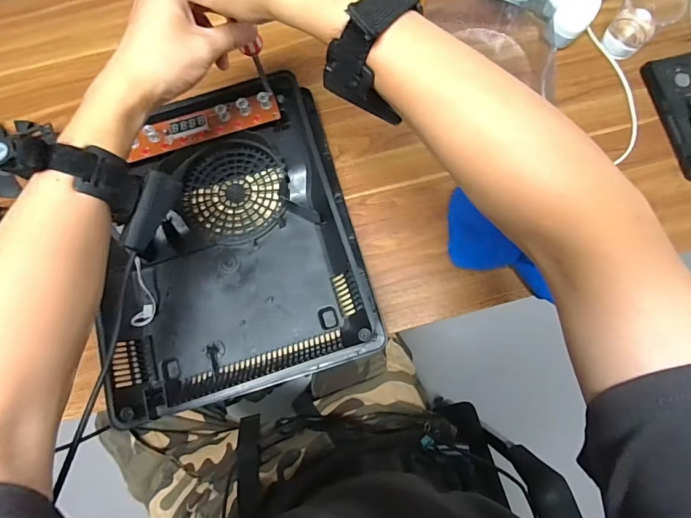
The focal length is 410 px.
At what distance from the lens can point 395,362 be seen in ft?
2.196

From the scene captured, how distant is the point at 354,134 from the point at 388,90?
284mm

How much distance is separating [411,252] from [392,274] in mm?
37

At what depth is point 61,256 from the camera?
0.896 feet

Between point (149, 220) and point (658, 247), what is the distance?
0.353 meters

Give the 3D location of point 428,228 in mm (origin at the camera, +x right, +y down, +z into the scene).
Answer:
(104, -38, 499)

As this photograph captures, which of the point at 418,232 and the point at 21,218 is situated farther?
the point at 418,232

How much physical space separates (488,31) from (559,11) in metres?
0.087

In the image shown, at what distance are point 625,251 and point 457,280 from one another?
272 mm

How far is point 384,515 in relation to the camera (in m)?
0.324

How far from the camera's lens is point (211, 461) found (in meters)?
0.627

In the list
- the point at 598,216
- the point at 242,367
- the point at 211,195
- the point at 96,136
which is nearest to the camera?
the point at 598,216

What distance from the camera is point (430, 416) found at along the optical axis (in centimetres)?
62.1

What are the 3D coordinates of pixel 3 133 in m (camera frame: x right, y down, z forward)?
(-0.450, -0.166, 0.553)

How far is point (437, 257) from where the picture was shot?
489 millimetres

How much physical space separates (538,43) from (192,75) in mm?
462

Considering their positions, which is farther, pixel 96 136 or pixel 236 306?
pixel 236 306

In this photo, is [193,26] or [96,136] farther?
[193,26]

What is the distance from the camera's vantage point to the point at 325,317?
46.6 centimetres

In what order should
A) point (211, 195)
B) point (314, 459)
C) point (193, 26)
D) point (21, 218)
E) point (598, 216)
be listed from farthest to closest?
1. point (314, 459)
2. point (211, 195)
3. point (193, 26)
4. point (21, 218)
5. point (598, 216)

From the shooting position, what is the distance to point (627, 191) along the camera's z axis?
0.737ft

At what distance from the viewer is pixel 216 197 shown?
492 mm

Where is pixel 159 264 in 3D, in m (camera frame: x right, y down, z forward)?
(-0.211, 0.006, 0.470)
